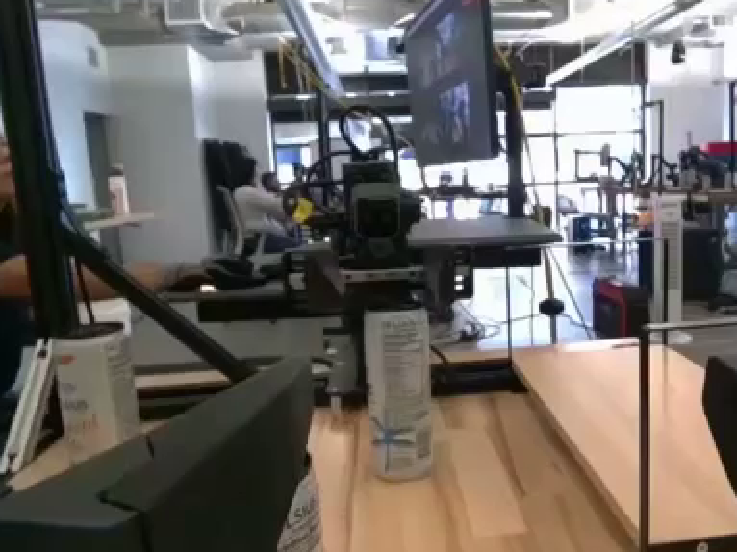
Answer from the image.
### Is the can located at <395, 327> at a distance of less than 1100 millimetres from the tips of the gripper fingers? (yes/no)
yes

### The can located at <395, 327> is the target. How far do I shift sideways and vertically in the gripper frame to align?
65 millimetres left; 182 millimetres down

